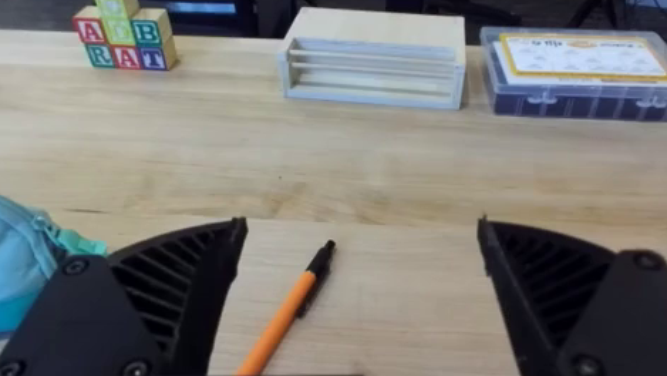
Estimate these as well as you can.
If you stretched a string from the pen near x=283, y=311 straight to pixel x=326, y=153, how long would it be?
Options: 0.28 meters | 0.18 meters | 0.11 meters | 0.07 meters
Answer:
0.18 meters
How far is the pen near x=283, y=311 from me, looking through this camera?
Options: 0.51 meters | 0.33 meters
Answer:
0.33 meters
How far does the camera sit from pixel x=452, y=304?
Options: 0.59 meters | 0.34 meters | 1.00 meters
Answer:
0.34 meters
